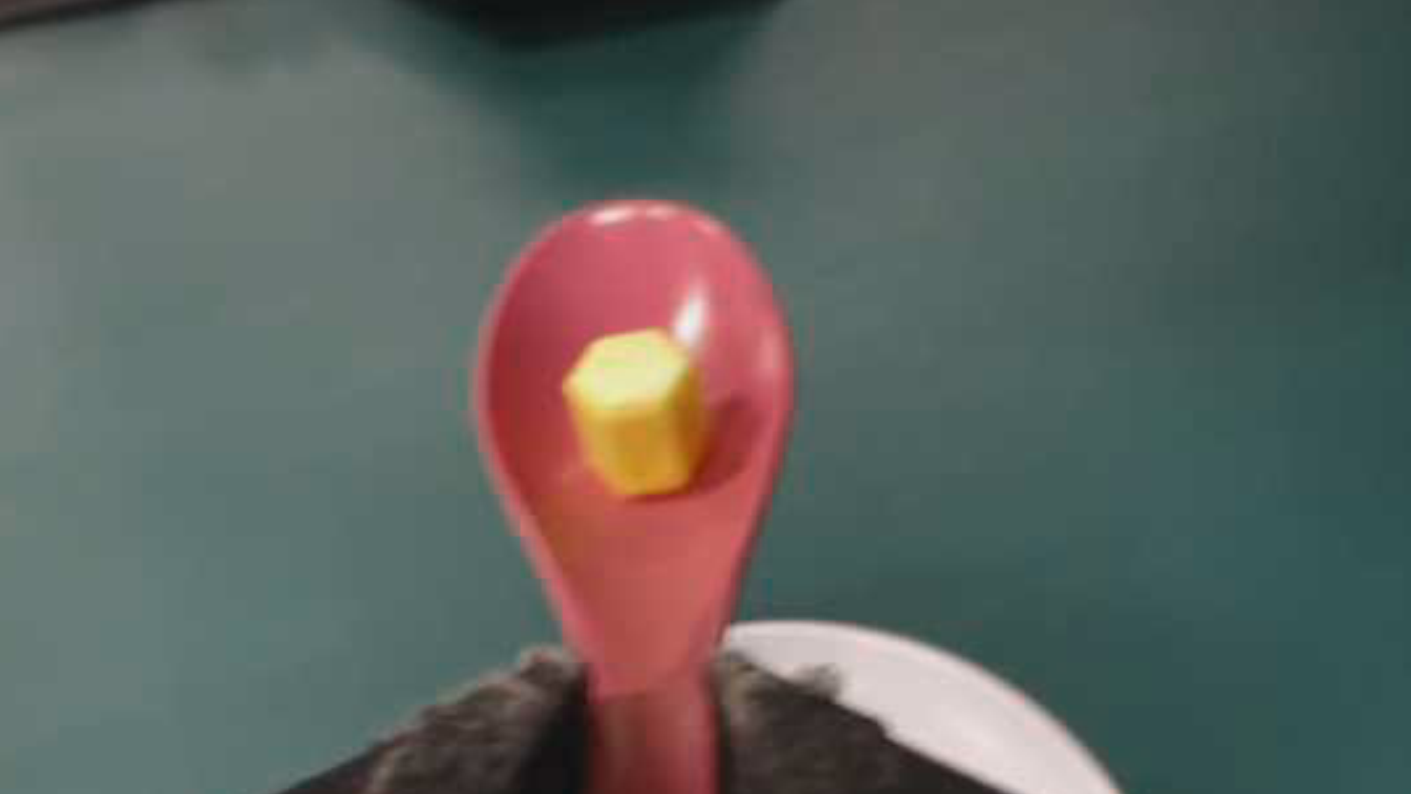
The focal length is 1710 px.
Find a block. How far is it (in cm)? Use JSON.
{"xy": [631, 414], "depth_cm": 18.8}
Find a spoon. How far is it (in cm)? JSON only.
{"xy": [631, 492], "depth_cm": 19.7}
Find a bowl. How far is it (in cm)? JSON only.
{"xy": [978, 724], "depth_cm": 35.9}
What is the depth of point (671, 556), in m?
0.186
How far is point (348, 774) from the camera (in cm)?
11.6
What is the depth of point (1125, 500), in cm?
45.2
